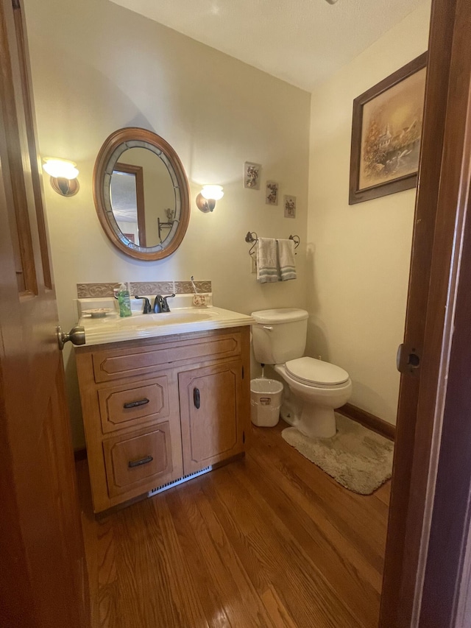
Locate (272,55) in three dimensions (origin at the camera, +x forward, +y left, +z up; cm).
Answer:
(168, -25, 171)

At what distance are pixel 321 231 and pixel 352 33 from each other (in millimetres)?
1161

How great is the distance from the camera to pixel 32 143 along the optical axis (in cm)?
55

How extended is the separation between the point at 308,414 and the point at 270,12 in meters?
2.41

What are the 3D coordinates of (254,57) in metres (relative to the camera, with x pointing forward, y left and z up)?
(1.69, -0.13, 1.71)

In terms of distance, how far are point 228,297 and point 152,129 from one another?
1.13m

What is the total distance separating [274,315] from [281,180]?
1081 millimetres

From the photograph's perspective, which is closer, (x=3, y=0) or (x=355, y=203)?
(x=3, y=0)

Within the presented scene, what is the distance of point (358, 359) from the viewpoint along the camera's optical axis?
1.90 metres

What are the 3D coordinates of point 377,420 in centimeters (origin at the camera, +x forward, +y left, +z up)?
(179, -100, -75)

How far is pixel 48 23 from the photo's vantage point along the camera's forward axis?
4.00ft

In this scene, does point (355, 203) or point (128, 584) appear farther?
point (355, 203)

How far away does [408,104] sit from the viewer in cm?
145

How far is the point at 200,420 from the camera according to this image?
130 centimetres

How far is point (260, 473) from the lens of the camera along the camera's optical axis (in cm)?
142

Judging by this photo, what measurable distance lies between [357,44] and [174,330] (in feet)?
6.97

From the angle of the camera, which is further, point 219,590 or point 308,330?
point 308,330

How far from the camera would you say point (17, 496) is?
0.74ft

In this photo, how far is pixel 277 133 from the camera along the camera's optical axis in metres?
1.93

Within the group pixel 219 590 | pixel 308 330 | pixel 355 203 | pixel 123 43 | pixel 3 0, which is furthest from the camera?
pixel 308 330

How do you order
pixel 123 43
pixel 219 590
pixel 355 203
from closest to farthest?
pixel 219 590
pixel 123 43
pixel 355 203

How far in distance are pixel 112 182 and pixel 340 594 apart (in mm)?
2112

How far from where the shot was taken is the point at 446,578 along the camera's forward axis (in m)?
0.46
